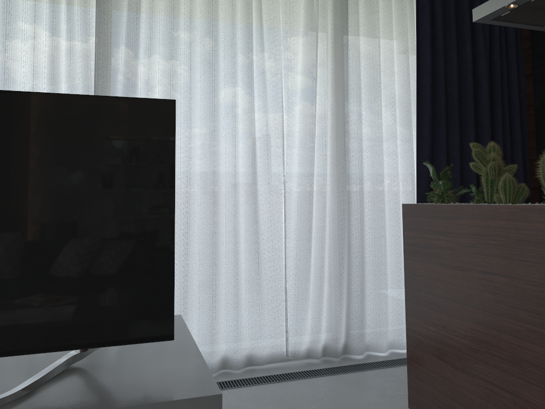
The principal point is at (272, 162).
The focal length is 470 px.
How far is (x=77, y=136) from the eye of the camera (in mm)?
1319

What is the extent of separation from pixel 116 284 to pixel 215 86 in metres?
1.66

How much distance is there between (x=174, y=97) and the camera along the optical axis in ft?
8.88

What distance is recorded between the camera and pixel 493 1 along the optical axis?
81.0 inches

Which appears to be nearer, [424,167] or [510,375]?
[510,375]

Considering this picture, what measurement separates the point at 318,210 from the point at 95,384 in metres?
1.90

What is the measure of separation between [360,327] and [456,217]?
4.35ft

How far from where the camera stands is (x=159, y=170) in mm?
1380

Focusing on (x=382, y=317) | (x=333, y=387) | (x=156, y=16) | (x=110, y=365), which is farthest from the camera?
(x=382, y=317)

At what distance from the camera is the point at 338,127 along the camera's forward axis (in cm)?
303

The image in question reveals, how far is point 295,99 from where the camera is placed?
2968mm

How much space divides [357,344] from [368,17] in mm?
2129

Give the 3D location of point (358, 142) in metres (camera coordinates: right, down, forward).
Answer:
(0.56, -0.13, 3.07)

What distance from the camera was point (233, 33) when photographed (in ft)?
9.37

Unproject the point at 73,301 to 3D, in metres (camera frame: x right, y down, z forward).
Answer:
(-0.54, 0.38, 1.28)

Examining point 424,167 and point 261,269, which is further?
point 424,167

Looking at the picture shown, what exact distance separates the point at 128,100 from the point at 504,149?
290 cm

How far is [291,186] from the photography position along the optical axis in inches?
115

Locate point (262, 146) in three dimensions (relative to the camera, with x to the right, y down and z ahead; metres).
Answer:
(-0.06, -0.10, 2.88)

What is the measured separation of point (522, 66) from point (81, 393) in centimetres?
353

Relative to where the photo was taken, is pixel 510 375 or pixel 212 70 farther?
pixel 212 70

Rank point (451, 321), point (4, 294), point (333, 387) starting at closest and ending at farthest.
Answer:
point (4, 294) < point (451, 321) < point (333, 387)

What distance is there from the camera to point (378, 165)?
307cm
